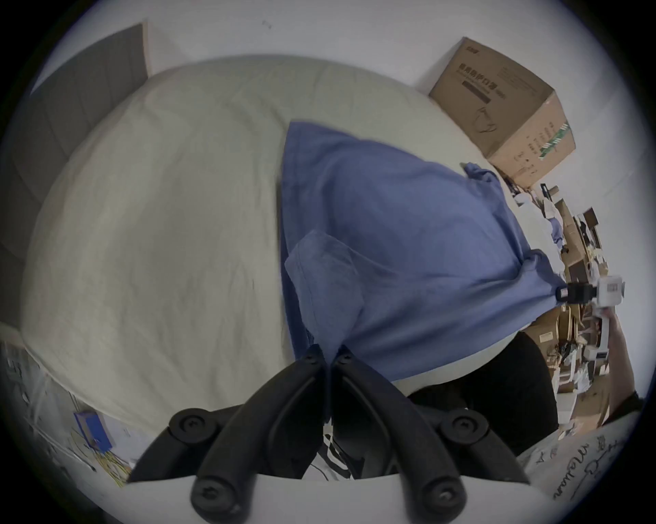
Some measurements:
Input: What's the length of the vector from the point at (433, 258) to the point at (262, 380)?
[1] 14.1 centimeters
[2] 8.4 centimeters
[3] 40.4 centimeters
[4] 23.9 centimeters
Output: [4]
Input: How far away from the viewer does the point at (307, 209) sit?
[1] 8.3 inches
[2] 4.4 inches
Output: [1]
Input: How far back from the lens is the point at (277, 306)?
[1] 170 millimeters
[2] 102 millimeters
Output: [1]
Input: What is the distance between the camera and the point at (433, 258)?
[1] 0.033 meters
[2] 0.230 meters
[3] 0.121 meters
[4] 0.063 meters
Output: [2]
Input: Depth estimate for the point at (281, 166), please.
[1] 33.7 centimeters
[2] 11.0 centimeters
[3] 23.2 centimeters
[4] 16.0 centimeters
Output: [3]
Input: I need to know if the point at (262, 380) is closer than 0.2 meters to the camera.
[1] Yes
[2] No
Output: [1]
